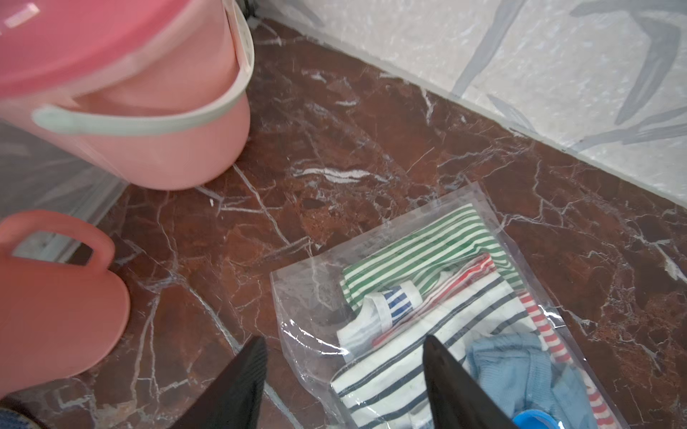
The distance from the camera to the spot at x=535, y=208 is 12.8 inches.
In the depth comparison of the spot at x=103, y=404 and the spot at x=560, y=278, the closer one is the spot at x=103, y=404.
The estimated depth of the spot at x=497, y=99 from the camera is 14.8 inches.
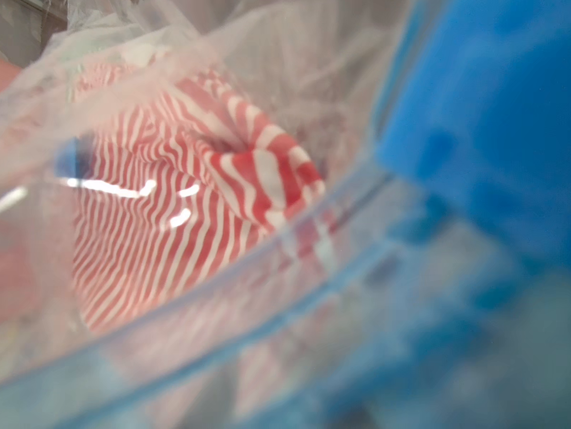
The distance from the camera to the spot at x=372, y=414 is 3.1 inches.
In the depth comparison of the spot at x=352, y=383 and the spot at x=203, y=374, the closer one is the spot at x=352, y=383.
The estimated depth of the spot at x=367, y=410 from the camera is 3.1 inches.
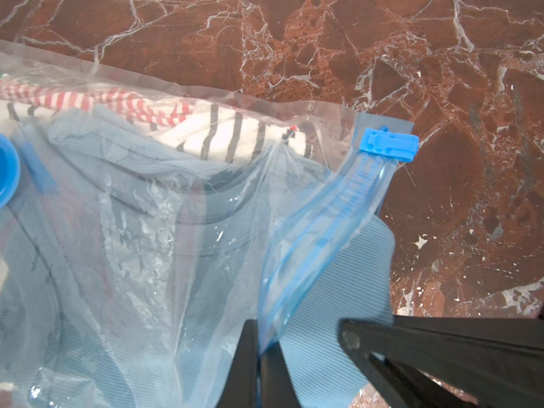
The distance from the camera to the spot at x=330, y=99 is 9.3 inches.
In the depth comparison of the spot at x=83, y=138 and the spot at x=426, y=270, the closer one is the spot at x=83, y=138.
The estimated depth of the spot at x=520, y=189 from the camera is 9.5 inches.
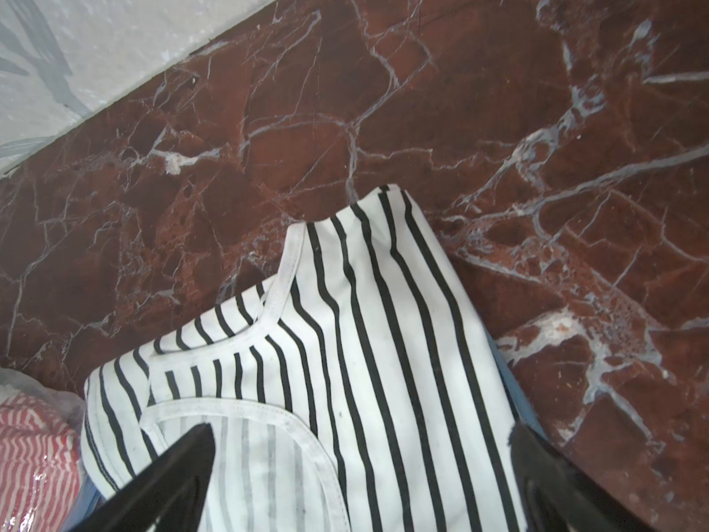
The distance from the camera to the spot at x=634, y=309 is 6.8 inches.
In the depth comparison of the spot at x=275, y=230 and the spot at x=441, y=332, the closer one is the spot at x=441, y=332.
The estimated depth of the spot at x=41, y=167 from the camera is 13.9 inches.
